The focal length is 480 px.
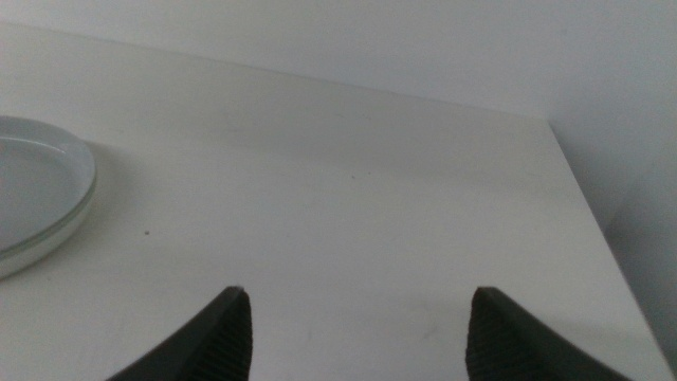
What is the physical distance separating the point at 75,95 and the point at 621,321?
20.63 inches

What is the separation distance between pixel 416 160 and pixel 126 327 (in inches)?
12.19

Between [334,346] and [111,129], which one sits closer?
[334,346]

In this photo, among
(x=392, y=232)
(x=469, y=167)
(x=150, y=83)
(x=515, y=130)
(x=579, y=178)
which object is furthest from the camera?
(x=579, y=178)

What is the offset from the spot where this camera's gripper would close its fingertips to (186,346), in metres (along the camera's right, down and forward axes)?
(-0.033, -0.004, -0.034)

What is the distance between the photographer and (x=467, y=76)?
1.996 ft

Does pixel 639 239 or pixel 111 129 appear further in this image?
pixel 639 239

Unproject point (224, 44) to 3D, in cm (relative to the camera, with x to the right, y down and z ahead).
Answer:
(-14.5, -18.5, 61.0)

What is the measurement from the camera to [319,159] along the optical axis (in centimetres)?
46.2

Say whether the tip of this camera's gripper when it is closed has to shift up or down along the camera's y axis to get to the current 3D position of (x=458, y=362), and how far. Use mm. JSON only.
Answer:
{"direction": "down", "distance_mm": 76}

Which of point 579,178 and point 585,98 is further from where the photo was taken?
point 579,178

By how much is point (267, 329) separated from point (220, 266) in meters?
0.06

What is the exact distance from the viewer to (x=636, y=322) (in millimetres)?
356

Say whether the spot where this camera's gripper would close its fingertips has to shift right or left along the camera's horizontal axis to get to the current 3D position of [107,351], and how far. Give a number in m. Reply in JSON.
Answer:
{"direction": "left", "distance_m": 0.137}

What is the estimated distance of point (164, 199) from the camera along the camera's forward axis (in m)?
0.38

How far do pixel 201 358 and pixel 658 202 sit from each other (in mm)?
670

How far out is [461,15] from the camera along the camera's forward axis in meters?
0.57

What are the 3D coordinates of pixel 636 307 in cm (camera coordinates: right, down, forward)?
(22.9, 9.0, 37.0)

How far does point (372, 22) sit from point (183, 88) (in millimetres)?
236

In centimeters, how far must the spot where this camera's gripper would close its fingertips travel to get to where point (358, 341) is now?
19.3

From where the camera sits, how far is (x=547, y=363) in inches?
3.18

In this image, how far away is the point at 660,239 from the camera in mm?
588

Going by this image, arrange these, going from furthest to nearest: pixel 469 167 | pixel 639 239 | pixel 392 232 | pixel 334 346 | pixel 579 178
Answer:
pixel 579 178, pixel 639 239, pixel 469 167, pixel 392 232, pixel 334 346

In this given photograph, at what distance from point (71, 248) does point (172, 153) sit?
13.0cm

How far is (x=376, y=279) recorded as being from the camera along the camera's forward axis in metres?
0.34

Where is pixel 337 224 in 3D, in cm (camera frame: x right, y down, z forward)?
(-0.1, 2.8, 38.6)

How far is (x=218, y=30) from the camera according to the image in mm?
601
